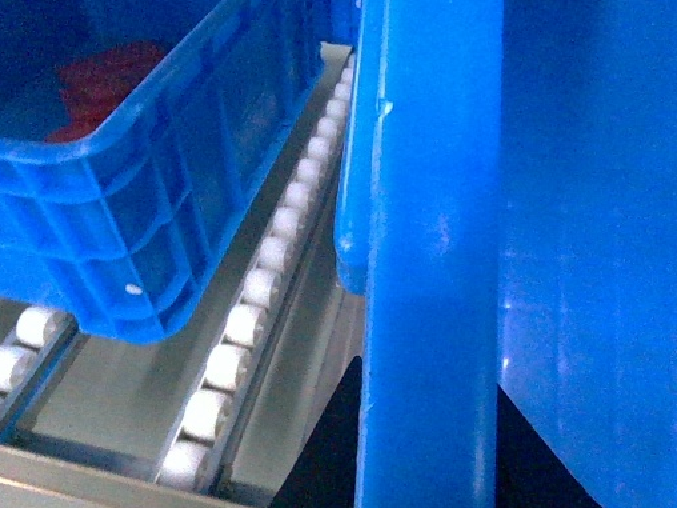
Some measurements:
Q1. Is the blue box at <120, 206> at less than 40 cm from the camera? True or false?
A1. true

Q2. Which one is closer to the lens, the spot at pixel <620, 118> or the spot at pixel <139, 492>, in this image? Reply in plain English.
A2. I'd say the spot at pixel <620, 118>.

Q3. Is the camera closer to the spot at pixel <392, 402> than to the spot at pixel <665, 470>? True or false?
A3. true

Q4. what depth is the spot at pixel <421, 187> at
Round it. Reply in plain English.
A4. The depth is 7 cm.

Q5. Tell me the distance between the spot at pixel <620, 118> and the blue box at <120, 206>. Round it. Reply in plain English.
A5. Around 25 cm, point to point.

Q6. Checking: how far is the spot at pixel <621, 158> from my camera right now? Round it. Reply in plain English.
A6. The spot at pixel <621, 158> sits about 21 cm away.

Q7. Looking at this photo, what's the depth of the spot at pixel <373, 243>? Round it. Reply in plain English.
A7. 7 cm or so.

